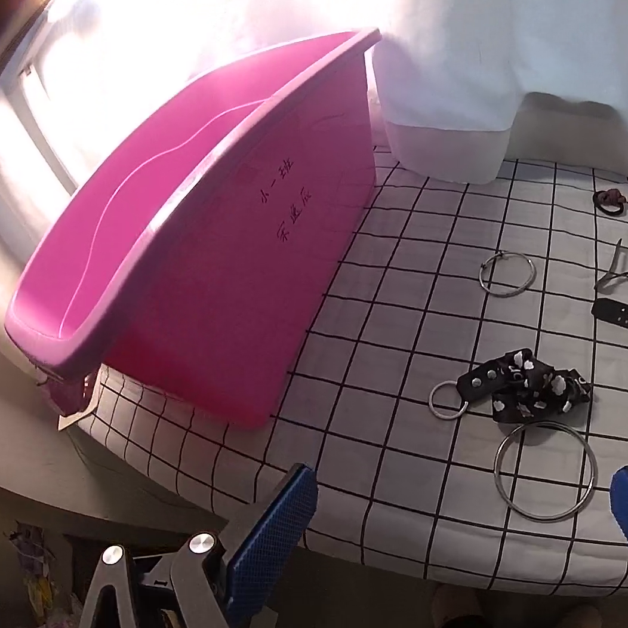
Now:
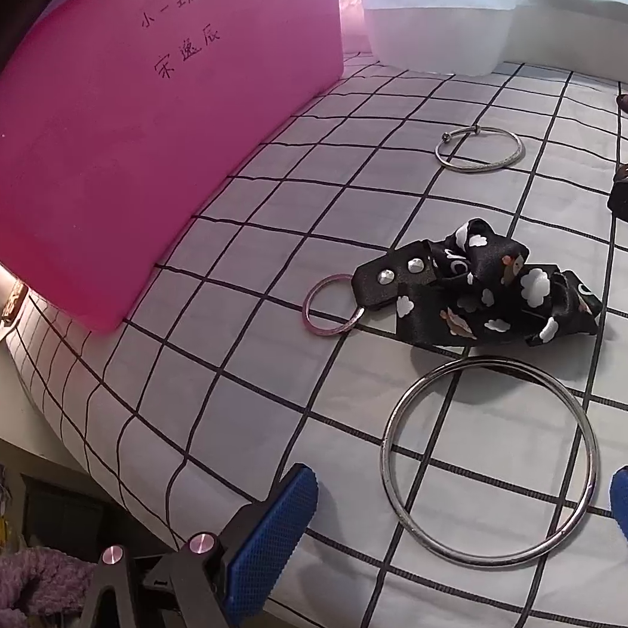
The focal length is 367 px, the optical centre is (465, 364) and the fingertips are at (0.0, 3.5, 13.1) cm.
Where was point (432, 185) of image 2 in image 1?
[484, 310]
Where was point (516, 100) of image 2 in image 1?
[521, 214]
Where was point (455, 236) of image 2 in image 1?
[513, 357]
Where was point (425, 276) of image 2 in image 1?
[499, 381]
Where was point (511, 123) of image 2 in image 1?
[522, 242]
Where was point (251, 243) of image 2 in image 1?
[371, 357]
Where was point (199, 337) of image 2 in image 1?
[357, 426]
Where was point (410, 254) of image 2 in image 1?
[487, 367]
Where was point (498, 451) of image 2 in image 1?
[549, 466]
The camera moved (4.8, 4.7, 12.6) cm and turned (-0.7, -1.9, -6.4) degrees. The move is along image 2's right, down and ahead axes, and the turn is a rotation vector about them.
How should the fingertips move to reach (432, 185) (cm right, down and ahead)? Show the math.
In image 1: (484, 310)
Lens distortion: too large to triangulate
Estimated depth ≈ 17.3 cm
Right of the camera ≈ -1.7 cm
Down from the camera ≈ -9.2 cm
From the fingertips = (right, down, depth) - fingertips = (-1.7, -9.2, 17.3) - (0.0, 3.5, 13.1) = (-1.7, -12.7, 4.2) cm
Between the fingers? no
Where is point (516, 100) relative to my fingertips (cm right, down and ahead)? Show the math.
In image 1: (521, 214)
Lens distortion: too large to triangulate
Estimated depth ≈ 21.9 cm
Right of the camera ≈ 3.8 cm
Down from the camera ≈ -19.6 cm
From the fingertips = (right, down, depth) - fingertips = (3.8, -19.6, 21.9) - (0.0, 3.5, 13.1) = (3.8, -23.1, 8.8) cm
Between the fingers? no
